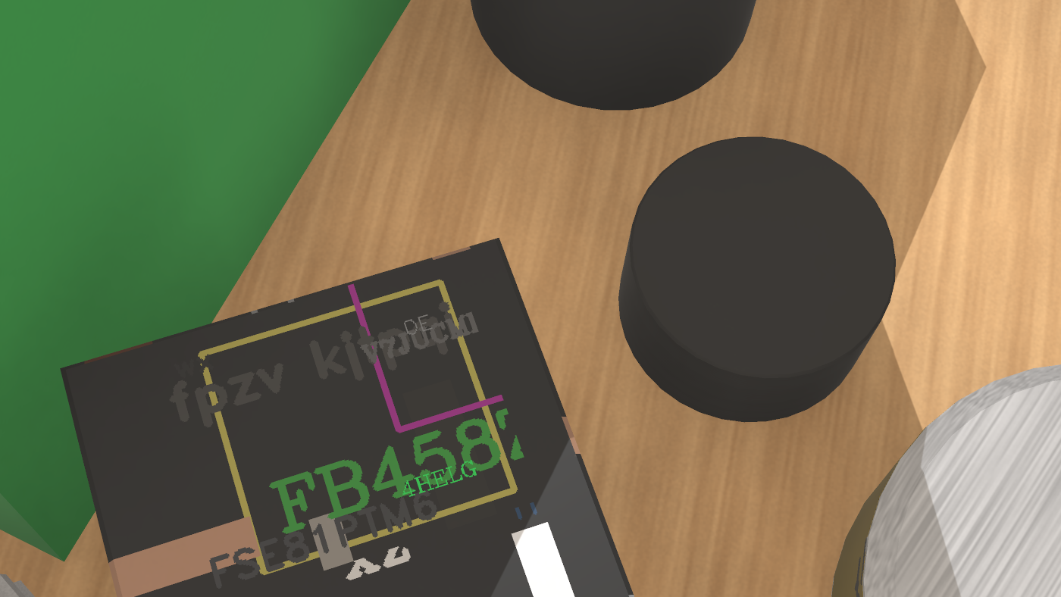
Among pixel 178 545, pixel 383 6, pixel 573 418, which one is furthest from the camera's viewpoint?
pixel 383 6

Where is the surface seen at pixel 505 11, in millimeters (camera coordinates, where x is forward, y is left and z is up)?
(309, 5, 56)

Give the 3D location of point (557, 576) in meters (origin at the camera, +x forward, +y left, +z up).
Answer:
(0.212, -0.004, -0.037)

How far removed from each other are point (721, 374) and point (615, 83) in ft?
0.224

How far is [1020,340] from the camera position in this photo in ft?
1.003

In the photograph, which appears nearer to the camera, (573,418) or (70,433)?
(70,433)

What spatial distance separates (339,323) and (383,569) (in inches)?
1.42

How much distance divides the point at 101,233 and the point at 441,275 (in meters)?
0.052

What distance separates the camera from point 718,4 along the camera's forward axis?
298 millimetres

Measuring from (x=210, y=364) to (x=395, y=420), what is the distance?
0.090ft

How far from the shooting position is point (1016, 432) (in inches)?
10.27

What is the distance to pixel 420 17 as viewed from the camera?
0.330m

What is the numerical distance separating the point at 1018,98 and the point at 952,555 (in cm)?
11.6

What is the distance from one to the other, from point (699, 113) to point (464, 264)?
0.109 meters

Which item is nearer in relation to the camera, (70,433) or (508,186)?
(70,433)

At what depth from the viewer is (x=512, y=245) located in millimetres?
310

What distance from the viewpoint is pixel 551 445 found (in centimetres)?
21.9

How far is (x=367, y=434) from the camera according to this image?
8.62 inches

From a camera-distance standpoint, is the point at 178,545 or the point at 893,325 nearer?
the point at 178,545

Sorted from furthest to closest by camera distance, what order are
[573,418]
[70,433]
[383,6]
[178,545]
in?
[383,6], [573,418], [70,433], [178,545]

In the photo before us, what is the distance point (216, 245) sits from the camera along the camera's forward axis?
0.286 m

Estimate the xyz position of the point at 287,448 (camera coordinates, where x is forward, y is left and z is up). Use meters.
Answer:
(0.218, 0.033, -0.021)

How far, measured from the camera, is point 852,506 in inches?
11.46
